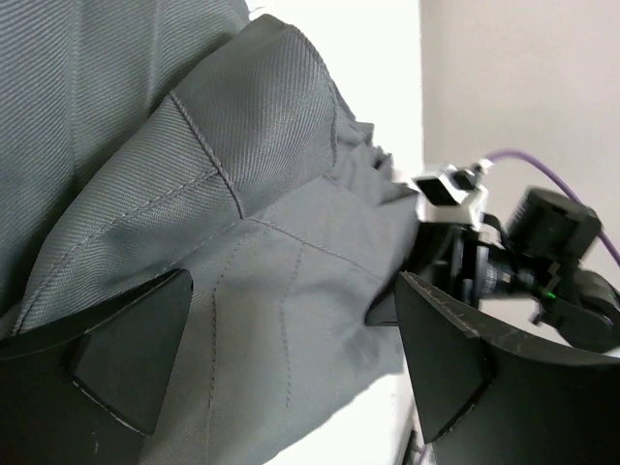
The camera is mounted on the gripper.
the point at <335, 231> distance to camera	28 centimeters
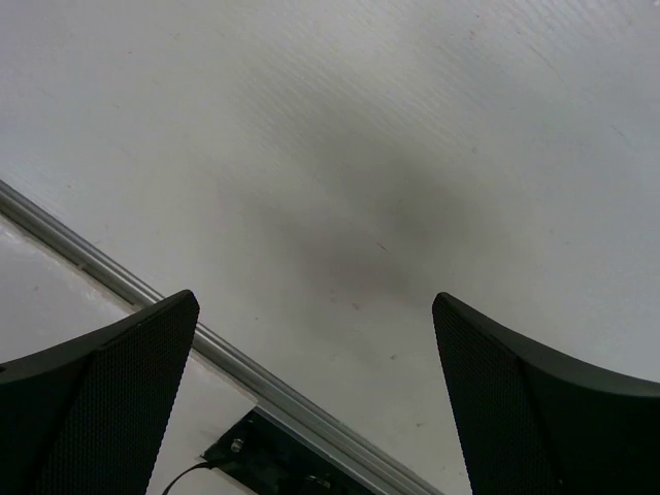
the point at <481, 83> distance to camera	20 centimeters
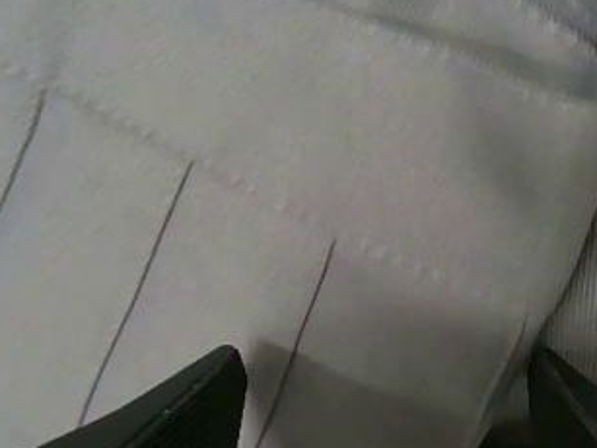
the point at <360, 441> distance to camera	15 centimeters
